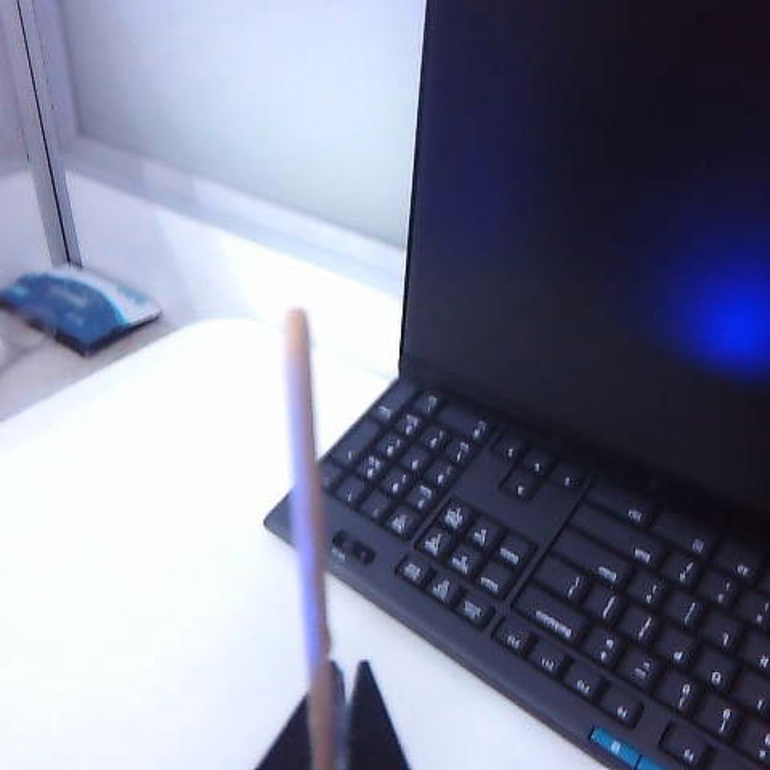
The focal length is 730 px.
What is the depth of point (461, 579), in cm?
39.6
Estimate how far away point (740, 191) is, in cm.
29.9
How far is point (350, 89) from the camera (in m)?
0.511
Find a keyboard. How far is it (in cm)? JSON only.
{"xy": [652, 634], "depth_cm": 36.4}
